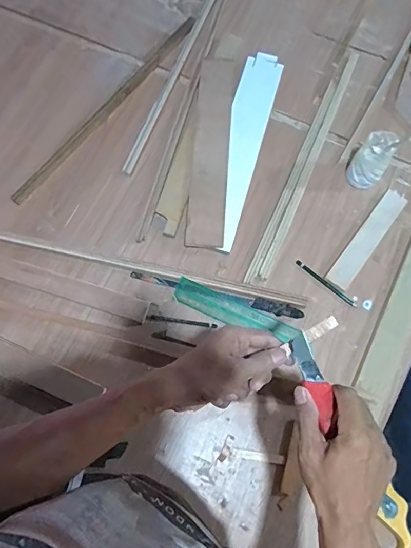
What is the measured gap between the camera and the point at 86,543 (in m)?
0.289

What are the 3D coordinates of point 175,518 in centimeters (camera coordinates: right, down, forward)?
(-3.2, 25.7, 42.0)

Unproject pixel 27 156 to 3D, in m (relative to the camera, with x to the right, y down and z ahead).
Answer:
(-0.353, -0.232, 0.827)

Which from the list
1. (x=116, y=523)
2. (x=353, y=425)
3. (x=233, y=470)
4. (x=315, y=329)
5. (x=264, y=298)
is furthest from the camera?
(x=264, y=298)

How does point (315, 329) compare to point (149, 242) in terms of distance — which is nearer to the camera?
point (315, 329)

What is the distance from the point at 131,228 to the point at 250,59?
459mm

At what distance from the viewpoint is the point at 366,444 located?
0.375 metres

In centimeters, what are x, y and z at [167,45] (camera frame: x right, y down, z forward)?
(-8.4, -49.5, 92.4)

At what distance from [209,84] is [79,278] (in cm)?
48.4

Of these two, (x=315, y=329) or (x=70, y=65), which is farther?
(x=70, y=65)

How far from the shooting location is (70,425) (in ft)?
1.212

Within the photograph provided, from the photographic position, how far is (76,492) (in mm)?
340

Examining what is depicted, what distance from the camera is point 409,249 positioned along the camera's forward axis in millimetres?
776

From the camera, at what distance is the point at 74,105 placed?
850 millimetres

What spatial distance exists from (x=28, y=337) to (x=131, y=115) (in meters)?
0.486

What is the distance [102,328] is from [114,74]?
1.769 feet

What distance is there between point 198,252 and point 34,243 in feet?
0.983

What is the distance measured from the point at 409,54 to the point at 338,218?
43.0 centimetres

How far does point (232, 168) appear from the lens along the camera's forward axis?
0.801m

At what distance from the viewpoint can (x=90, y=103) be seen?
853mm

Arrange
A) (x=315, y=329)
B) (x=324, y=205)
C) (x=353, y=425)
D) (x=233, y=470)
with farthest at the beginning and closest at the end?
(x=324, y=205) > (x=233, y=470) > (x=315, y=329) > (x=353, y=425)

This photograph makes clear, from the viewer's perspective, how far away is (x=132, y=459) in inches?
25.32

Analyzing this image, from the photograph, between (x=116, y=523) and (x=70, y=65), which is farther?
(x=70, y=65)
